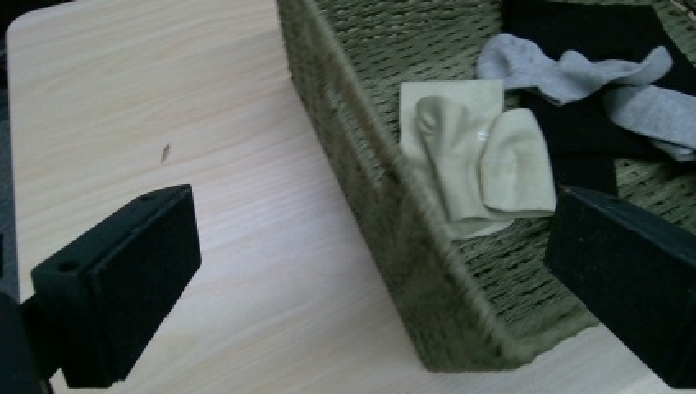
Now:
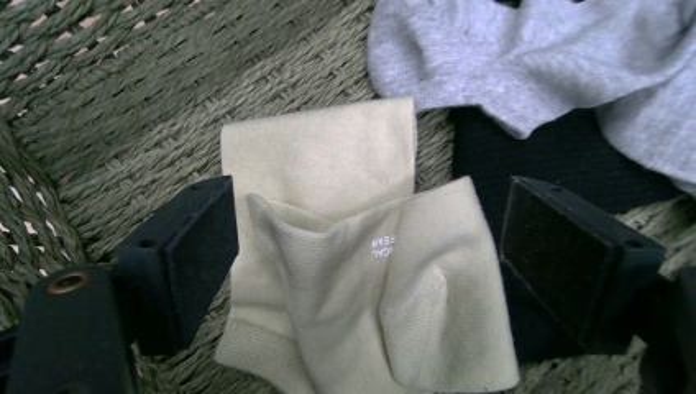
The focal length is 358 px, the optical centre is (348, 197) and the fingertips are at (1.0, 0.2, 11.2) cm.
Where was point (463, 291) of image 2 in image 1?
[527, 162]
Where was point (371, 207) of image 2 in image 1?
[478, 117]
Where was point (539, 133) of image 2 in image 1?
[568, 106]
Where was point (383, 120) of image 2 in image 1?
[487, 86]
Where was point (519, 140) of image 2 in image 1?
[557, 107]
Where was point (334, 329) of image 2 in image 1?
[456, 164]
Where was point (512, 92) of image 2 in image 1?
[555, 84]
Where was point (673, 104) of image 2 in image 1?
[645, 98]
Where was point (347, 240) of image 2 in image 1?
[465, 124]
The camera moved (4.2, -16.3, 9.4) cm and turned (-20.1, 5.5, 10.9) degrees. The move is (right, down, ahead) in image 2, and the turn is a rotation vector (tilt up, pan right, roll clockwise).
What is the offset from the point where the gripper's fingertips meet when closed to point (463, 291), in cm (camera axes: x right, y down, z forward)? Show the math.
Same point in image 1: (527, 162)
Lens distortion: small
Without the rotation = (527, 162) rotated by (20.1, -5.5, -10.9) degrees = (481, -4)
Shift in y = -4 - 291 = -295 px
Pixels from centre = -4 - 197 = -201 px
Depth = (focal length · move down - pixels from centre · move ahead) / shift = (358 · (-16.3) - (-201) · 9.4) / (-295) = (-5835.4 - (-1889.4)) / (-295) = -3946 / (-295) = 13.4 cm
Right of the camera = (x - centre x) · depth / focal length = (463 - 348) · 13.4 / 358 = 4.3 cm
Down from the camera = (y - centre y) · depth / focal length = (291 - 197) · 13.4 / 358 = 3.5 cm
Offset = (right, down, depth) - fingertips = (4.3, 3.5, 13.4) - (1.0, 0.2, 11.2) = (3.3, 3.3, 2.2) cm
Would the fingertips close on that exact spot? no
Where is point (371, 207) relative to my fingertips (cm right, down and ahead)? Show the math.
Same point in image 1: (478, 117)
Lens distortion: small
Without the rotation = (478, 117) rotated by (20.1, -5.5, -10.9) degrees = (426, -52)
Shift in y = -52 - 207 = -259 px
Pixels from centre = -52 - 197 = -249 px
Depth = (focal length · move down - pixels from centre · move ahead) / shift = (358 · (-16.3) - (-249) · 9.4) / (-259) = (-5835.4 - (-2340.6)) / (-259) = -3494.8 / (-259) = 13.5 cm
Right of the camera = (x - centre x) · depth / focal length = (371 - 348) · 13.5 / 358 = 0.9 cm
Down from the camera = (y - centre y) · depth / focal length = (207 - 197) · 13.5 / 358 = 0.4 cm
Offset = (right, down, depth) - fingertips = (0.9, 0.4, 13.5) - (1.0, 0.2, 11.2) = (-0.1, 0.2, 2.3) cm
Would the fingertips close on that exact spot? no
